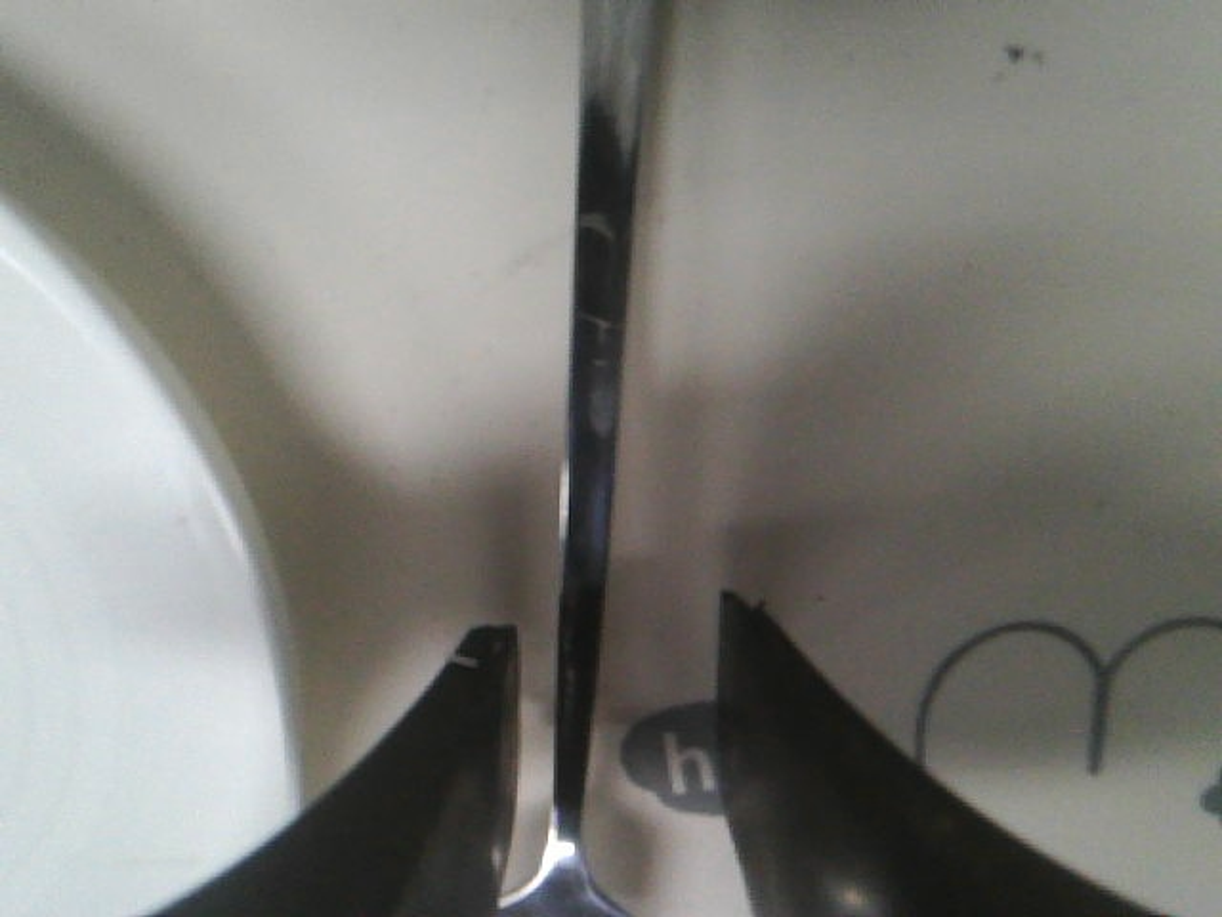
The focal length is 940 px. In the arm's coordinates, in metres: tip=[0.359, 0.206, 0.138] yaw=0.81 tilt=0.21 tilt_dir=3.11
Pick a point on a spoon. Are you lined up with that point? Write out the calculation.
Spoon: at (608, 62)
Where the gripper would land: (642, 644)
Gap right in the image ~ -0.002 m
Gap up in the image ~ 0.076 m
Image right, in the arm's axes = (cos(yaw), sin(yaw)) = (cos(0.81), sin(0.81)) = (0.689, 0.724)
Image up, in the arm's axes = (-sin(yaw), cos(yaw)) = (-0.724, 0.689)
Move = gap right * image right + gap up * image up = -0.002 * (0.689, 0.724) + 0.076 * (-0.724, 0.689) = (-0.056, 0.051) m
Goal = tip + move = (0.359, 0.206) + (-0.056, 0.051) = (0.303, 0.257) m
Length of the move = sqrt((-0.056)**2 + 0.051**2) = 0.076 m
Lined up (within 0.02 m)? 0.076 >= 0.02, so no
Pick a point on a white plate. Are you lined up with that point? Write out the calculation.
White plate: at (146, 768)
Where the gripper would land: (642, 644)
Gap right in the image ~ -0.071 m
Gap up in the image ~ -0.017 m
Image right, in the arm's axes = (cos(yaw), sin(yaw)) = (cos(0.81), sin(0.81)) = (0.689, 0.724)
Image up, in the arm's axes = (-sin(yaw), cos(yaw)) = (-0.724, 0.689)
Move = gap right * image right + gap up * image up = -0.071 * (0.689, 0.724) + (-0.017) * (-0.724, 0.689) = (-0.037, -0.063) m
Goal = tip + move = (0.359, 0.206) + (-0.037, -0.063) = (0.322, 0.143) m
Length of the move = sqrt((-0.037)**2 + (-0.063)**2) = 0.073 m
Lined up (within 0.02 m)? 0.073 >= 0.02, so no
